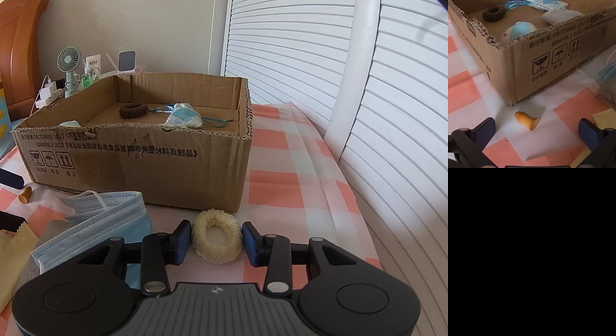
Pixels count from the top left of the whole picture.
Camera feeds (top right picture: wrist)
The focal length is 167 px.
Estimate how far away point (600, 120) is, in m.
0.154
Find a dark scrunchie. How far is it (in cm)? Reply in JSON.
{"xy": [494, 14], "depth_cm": 26.4}
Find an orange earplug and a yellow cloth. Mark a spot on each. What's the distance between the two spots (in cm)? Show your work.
Orange earplug: at (526, 120), depth ≈ 15.7 cm
Yellow cloth: at (613, 121), depth ≈ 15.2 cm
Offset in the image plane ≈ 8.6 cm
Depth offset = 15.7 - 15.2 = 0.5 cm
Distance = √(offset in the image plane² + depth offset²) = √(8.6² + 0.5²) = 8.6 cm
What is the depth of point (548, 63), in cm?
16.2
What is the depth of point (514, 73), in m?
0.138
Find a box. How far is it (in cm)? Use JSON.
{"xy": [561, 47], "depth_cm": 16.0}
